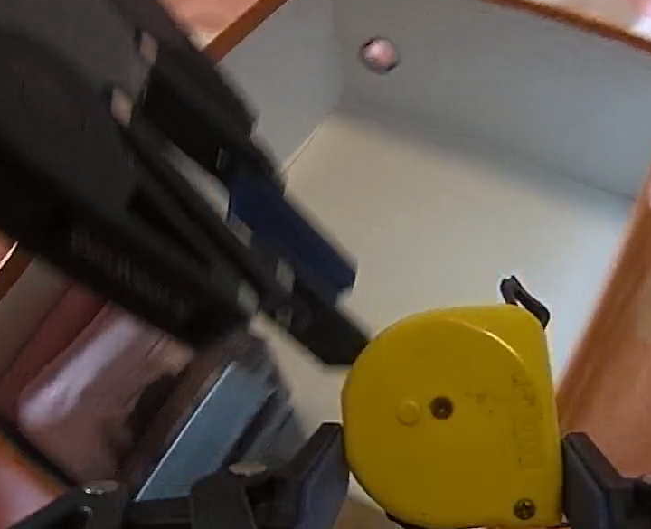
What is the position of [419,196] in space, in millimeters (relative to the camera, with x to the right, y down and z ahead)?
(55, -40, 398)

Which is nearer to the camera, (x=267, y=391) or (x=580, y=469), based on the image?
(x=580, y=469)

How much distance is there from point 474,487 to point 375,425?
0.02m

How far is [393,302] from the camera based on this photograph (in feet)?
1.19

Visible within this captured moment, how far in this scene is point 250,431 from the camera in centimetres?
25.2

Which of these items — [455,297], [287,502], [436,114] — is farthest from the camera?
[436,114]

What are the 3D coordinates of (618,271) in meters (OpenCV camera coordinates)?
(0.108, 0.002, 0.234)

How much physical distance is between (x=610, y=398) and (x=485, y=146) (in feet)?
0.63

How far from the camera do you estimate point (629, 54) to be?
297mm

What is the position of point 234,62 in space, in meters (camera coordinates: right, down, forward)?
(-0.050, -0.104, 0.343)

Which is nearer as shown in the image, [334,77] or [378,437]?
[378,437]

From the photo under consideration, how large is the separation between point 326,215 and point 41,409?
20.8 cm

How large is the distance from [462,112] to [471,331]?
0.30 metres

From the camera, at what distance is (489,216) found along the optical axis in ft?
1.25

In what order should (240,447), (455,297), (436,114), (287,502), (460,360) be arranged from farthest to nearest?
(436,114)
(455,297)
(240,447)
(460,360)
(287,502)

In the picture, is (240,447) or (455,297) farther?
(455,297)

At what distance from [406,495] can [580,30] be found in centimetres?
26.3

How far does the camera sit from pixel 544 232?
0.37m

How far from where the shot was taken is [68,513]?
0.275 feet

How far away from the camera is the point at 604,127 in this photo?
13.51 inches

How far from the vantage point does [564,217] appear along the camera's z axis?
1.222 feet

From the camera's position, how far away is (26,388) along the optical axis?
26.4 centimetres

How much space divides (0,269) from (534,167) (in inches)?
11.88
